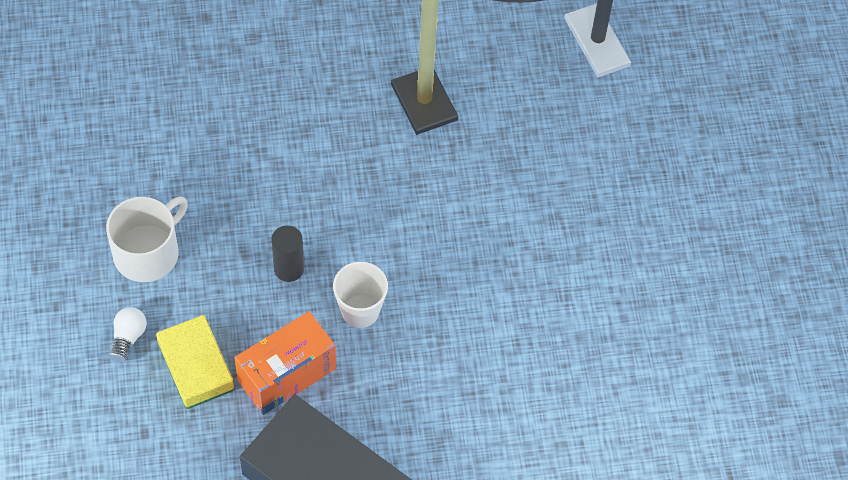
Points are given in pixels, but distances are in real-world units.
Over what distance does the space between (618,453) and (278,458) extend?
1.475ft

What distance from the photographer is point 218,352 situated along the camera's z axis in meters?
2.49

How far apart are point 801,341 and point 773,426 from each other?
13.5cm

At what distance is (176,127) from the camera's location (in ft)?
8.85

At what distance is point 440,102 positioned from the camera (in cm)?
271.5

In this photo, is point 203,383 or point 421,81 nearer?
point 203,383

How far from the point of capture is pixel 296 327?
97.18 inches

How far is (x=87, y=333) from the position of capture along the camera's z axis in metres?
2.54

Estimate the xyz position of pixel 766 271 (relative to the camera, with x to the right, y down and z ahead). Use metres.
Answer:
(0.476, 0.044, 2.617)

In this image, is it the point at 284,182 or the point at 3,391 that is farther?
the point at 284,182

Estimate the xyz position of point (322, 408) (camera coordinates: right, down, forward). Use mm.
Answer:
(-135, 223, 2498)

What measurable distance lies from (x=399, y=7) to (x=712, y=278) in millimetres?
625

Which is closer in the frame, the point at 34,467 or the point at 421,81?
the point at 34,467

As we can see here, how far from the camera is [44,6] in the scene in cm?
279.1

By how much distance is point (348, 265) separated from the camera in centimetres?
251.6

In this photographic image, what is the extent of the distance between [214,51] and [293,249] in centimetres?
40.4

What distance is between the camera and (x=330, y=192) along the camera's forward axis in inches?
104.55
